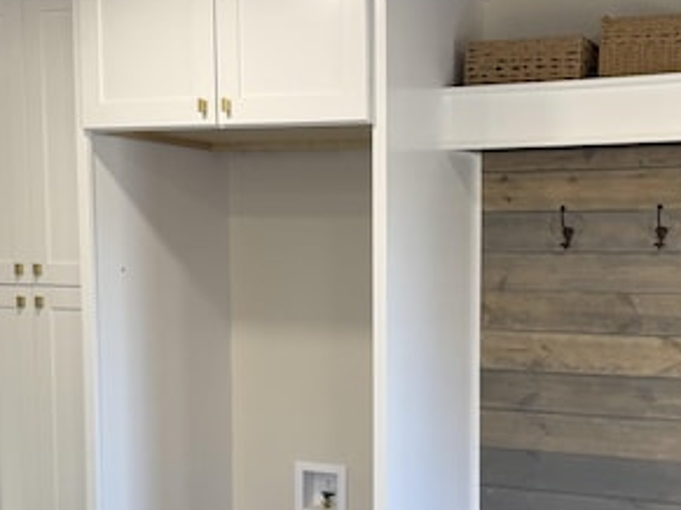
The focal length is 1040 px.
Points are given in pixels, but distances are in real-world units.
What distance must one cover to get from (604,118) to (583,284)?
1.75ft

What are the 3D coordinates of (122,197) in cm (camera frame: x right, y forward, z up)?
(-64, 324, 17)

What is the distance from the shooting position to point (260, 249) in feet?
12.1

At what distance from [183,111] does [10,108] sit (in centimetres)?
79

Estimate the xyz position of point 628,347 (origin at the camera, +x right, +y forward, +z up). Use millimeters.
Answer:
(858, 3031, -274)

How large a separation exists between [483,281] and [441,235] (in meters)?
0.29

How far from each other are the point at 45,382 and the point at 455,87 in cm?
159

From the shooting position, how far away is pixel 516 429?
3194 millimetres

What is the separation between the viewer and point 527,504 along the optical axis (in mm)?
3173

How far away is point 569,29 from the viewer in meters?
3.19

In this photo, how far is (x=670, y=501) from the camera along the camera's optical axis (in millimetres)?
2972

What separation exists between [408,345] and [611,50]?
993 millimetres

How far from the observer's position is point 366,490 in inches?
139

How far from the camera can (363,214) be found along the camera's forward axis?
3514mm

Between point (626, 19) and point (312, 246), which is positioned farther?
point (312, 246)

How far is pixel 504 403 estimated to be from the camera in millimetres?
3208

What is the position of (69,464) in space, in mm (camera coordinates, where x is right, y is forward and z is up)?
(-856, 3380, -669)

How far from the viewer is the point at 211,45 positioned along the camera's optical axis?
2.89 meters

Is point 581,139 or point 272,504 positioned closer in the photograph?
point 581,139

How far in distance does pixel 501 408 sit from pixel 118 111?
1.43m

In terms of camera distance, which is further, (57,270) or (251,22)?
(57,270)
